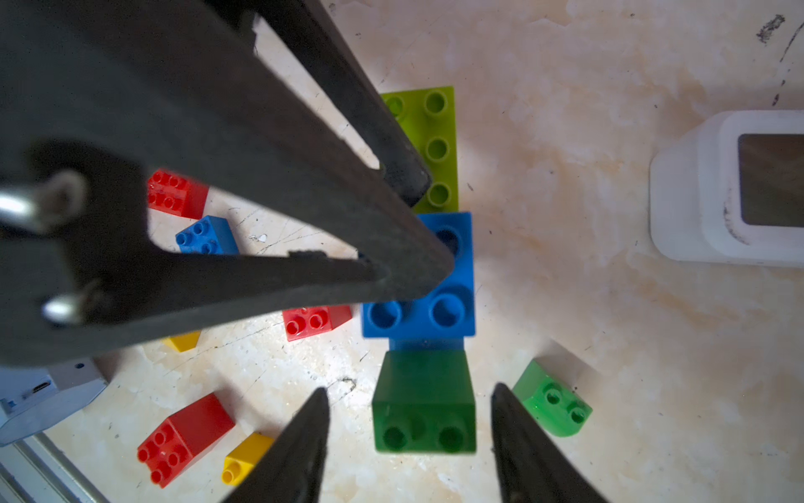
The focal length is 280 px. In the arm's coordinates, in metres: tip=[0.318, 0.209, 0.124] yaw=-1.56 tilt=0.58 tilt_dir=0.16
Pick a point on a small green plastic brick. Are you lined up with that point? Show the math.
Small green plastic brick: pixel (422, 404)
Spot straight below the gripper: (406, 407)
Gap right in the picture ≈ 0.005 m
Gap up in the picture ≈ 0.006 m
Picture right, in the arm's axes = (cos(yaw), sin(yaw)) = (cos(-1.56), sin(-1.56)) = (0.011, -1.000)
Picture up, in the arm's axes = (-sin(yaw), cos(yaw)) = (1.000, 0.011)
Move = gap right × picture right + gap up × picture up = 0.005 × (0.011, -1.000) + 0.006 × (1.000, 0.011) = (0.006, -0.005) m
New position = tip + move = (0.318, 0.209) + (0.006, -0.005) = (0.324, 0.204) m
Length of the move = √(0.006² + (-0.005)²) = 0.008 m
Lined up (within 0.02 m)? 0.008 < 0.02, so yes
